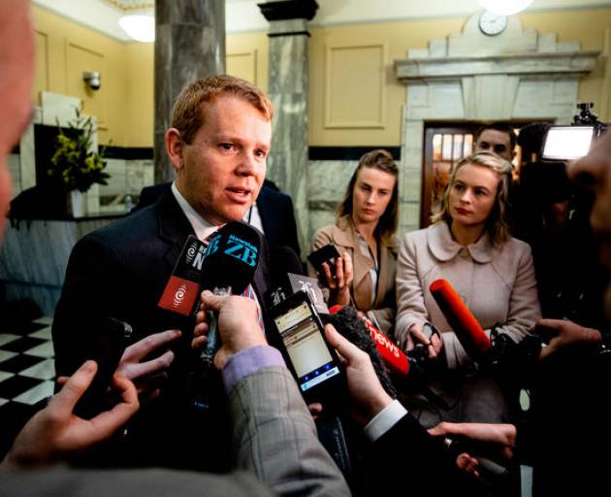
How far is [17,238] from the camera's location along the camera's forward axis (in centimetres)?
466

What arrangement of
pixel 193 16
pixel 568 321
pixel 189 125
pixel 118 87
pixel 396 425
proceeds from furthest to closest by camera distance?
pixel 118 87
pixel 193 16
pixel 568 321
pixel 189 125
pixel 396 425

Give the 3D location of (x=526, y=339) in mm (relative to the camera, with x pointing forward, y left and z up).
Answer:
(1421, -680, -279)

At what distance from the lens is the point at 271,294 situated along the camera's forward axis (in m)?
1.04

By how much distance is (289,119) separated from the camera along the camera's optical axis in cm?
595

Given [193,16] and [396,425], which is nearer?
[396,425]

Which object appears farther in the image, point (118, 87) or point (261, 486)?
point (118, 87)

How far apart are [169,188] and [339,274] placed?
0.62 meters

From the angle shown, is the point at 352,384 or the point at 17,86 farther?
the point at 352,384

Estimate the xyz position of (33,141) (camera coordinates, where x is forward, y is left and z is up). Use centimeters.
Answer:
(561, 331, 130)

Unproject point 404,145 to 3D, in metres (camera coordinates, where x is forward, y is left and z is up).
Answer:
(5.93, -1.28, 1.33)

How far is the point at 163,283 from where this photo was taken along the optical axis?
1.20 metres

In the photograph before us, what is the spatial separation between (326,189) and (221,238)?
5364 millimetres

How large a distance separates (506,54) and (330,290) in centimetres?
498

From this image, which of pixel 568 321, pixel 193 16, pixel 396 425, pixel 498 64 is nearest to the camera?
pixel 396 425

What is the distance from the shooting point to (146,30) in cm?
579

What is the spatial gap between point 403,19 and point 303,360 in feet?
19.4

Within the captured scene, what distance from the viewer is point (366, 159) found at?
2420 millimetres

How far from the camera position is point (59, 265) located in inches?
178

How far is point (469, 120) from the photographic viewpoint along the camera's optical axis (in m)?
5.75

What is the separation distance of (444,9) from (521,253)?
4792 millimetres

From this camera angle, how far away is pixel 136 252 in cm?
118

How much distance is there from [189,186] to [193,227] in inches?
4.6
